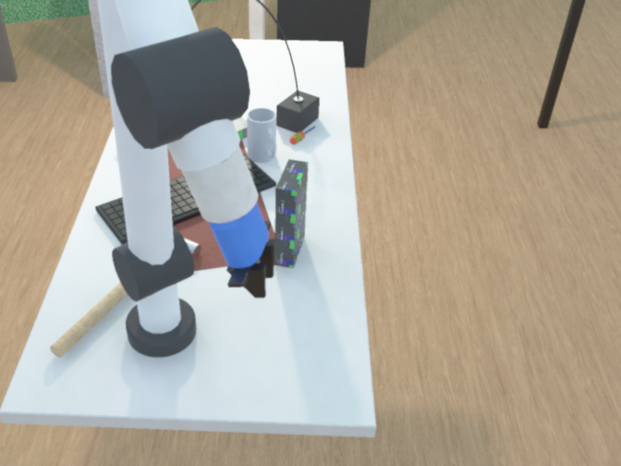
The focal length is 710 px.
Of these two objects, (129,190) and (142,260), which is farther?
(142,260)

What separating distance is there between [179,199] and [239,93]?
0.837m

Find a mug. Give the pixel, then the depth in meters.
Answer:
[261, 134], 1.543 meters

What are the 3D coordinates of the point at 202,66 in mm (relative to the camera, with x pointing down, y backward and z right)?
(-145, -613, -94)

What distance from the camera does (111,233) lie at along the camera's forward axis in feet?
4.533

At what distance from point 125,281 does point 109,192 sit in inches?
18.04

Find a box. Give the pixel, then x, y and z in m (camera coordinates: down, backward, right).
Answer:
(290, 213), at (-0.035, -1.244, -0.035)

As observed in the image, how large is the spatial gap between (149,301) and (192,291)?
0.177 m

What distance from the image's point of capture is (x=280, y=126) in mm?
1706

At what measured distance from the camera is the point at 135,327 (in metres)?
1.148

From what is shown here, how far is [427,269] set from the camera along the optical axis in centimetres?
270.5

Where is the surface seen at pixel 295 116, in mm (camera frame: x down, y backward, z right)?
(-272, -1665, -36)

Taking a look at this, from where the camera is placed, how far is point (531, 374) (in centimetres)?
233.7

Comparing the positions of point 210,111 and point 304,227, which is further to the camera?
point 304,227

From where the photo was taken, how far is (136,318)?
1.164 meters

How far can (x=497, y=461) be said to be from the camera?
2083 millimetres

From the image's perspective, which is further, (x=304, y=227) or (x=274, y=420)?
(x=304, y=227)

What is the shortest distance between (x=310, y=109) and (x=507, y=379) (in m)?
1.171

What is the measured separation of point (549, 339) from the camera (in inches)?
96.83
